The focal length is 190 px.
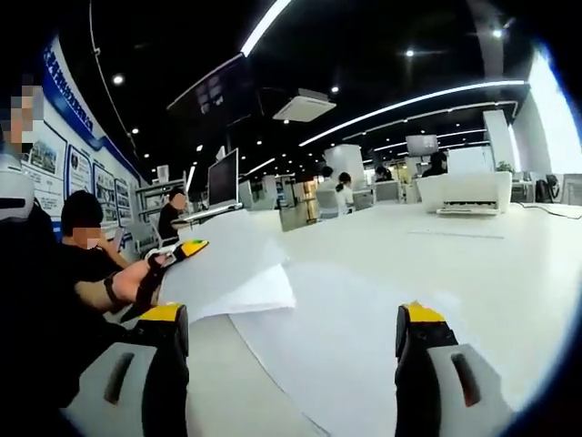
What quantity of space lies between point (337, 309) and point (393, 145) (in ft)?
19.34

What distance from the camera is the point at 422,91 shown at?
2.49 meters

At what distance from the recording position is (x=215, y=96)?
0.71 meters

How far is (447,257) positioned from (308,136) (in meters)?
5.16

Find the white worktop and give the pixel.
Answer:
(473, 273)

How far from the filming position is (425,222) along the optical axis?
0.51m

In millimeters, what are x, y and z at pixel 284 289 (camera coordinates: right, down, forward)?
(-9, 83, 222)

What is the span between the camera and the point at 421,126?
4.18m

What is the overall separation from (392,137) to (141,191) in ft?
23.13

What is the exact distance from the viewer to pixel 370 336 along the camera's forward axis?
14.8 centimetres

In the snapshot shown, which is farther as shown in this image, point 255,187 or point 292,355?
point 255,187

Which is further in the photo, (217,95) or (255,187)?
(255,187)

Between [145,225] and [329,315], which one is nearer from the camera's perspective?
[329,315]

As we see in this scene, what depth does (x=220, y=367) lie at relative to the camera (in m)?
0.13

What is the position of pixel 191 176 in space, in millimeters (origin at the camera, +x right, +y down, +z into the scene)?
(-2985, -1345, 5059)

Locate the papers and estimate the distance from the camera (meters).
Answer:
(227, 278), 0.216 meters

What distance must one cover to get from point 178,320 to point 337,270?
282mm

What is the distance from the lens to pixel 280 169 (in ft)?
16.95

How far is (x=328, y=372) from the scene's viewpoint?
116 mm
